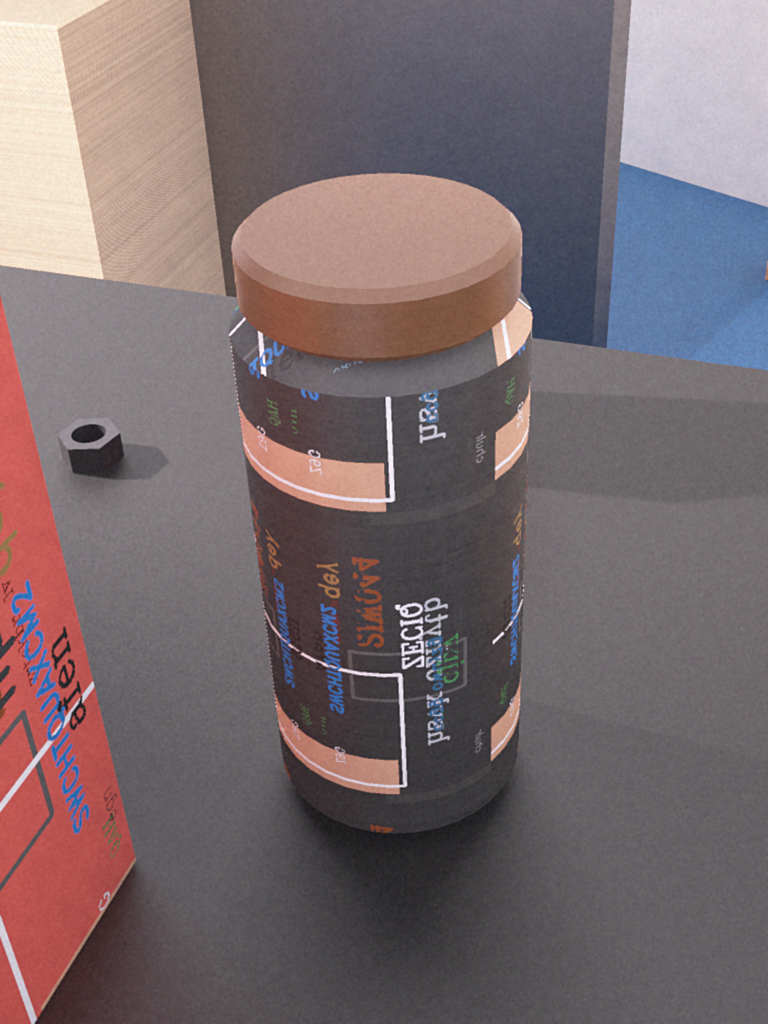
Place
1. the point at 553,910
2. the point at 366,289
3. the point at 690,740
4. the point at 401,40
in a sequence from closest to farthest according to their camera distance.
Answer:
1. the point at 366,289
2. the point at 553,910
3. the point at 690,740
4. the point at 401,40

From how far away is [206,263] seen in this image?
206.5 cm

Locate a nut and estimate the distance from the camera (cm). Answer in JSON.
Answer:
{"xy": [91, 445], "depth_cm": 44.9}

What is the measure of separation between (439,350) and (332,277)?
0.02 metres

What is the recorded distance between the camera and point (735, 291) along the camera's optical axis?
2.51 meters

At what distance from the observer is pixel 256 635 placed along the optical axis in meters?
0.38

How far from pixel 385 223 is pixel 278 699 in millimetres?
121

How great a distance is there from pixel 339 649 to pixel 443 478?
0.05 meters

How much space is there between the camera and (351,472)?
25.1 cm

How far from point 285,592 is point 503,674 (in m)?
0.06

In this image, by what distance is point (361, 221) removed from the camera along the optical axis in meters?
0.26

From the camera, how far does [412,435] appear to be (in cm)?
24.6

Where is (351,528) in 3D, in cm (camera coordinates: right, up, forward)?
(-0.6, -0.3, 25.9)

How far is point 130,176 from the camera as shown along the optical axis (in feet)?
5.91

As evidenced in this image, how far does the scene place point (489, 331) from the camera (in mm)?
249

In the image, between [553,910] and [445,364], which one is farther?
[553,910]

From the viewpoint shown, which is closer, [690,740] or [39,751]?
[39,751]

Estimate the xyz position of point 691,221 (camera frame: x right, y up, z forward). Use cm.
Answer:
(65.6, 62.0, 277.0)
